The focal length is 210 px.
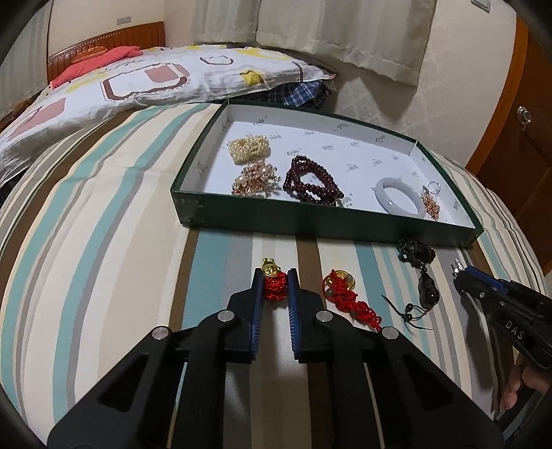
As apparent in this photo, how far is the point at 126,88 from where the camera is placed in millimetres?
368

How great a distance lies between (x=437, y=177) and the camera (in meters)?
0.26

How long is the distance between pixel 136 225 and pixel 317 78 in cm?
91.0

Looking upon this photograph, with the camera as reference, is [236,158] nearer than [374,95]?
Yes

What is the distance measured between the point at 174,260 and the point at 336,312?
117 millimetres

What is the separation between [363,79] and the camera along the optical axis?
0.74 meters

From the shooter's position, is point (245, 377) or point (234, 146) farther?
point (234, 146)

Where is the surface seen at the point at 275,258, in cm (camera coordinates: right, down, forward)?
(0.0, 2.5, 15.1)

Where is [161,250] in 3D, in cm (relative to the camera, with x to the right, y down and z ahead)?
(-8.4, 2.0, 13.9)

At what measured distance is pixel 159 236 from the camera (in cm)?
14.6

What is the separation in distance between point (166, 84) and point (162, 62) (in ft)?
0.71

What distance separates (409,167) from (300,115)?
0.648 ft

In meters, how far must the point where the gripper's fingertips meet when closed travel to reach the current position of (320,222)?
0.05

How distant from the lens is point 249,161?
8.86 inches

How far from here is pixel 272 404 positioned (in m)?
0.09

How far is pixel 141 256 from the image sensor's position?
0.434 ft

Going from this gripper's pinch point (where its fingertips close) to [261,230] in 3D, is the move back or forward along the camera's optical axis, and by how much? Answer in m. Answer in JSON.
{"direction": "forward", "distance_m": 0.030}

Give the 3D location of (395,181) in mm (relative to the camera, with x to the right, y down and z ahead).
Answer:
(152, -53, 237)

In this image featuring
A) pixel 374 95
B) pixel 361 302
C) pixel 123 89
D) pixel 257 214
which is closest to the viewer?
pixel 361 302

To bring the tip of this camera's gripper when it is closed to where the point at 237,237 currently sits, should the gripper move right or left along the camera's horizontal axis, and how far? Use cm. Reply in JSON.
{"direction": "left", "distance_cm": 2.9}

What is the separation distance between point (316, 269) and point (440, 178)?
26.9 centimetres

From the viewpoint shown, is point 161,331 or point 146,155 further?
point 146,155

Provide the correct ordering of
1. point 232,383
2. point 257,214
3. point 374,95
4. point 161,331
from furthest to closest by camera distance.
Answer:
1. point 374,95
2. point 257,214
3. point 232,383
4. point 161,331

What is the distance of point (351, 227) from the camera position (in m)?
0.16

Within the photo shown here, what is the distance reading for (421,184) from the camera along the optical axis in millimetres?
267

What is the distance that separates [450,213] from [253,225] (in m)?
0.28

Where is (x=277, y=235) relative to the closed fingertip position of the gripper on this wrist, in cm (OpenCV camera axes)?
(0.1, -2.5, 3.4)
